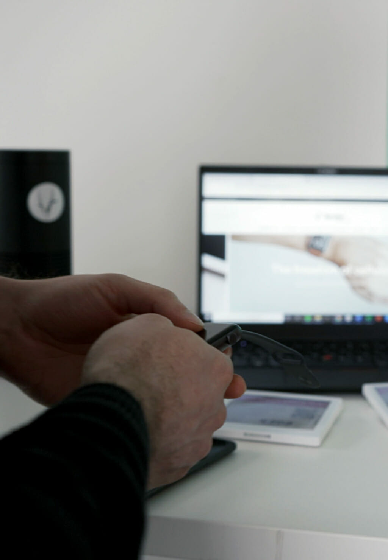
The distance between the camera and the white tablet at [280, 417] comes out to 92.1 cm.
